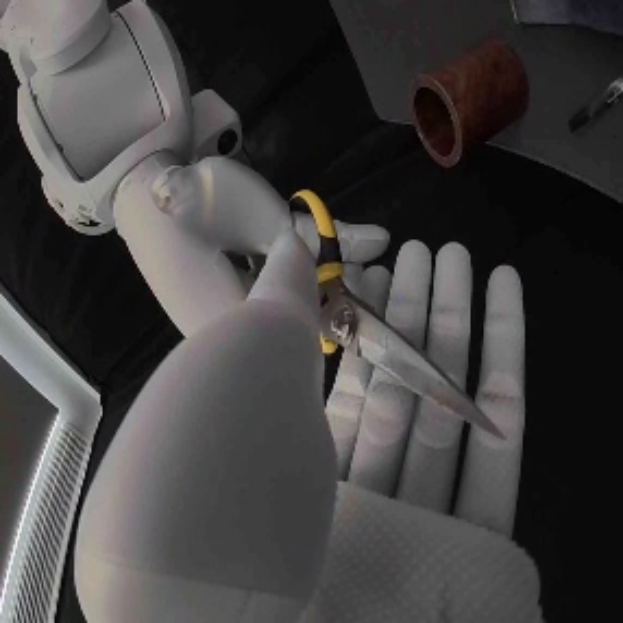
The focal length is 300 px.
Query: What's the camera's distance to the spot at x=31, y=441?
Result: Around 91.1 centimetres
Query: Which has the larger depth value, the spot at x=44, y=245 or the spot at x=79, y=412?
Result: The spot at x=79, y=412
Query: Verify: the spot at x=92, y=334 has smaller depth from the camera than the spot at x=242, y=103.
Result: Nope
Query: Find the distance between the spot at x=290, y=177 and the camera.
Result: Around 108.5 centimetres
Query: In three-dimensional space, how far apart are the spot at x=242, y=103 and the spot at x=31, y=441?
Result: Around 147.3 centimetres
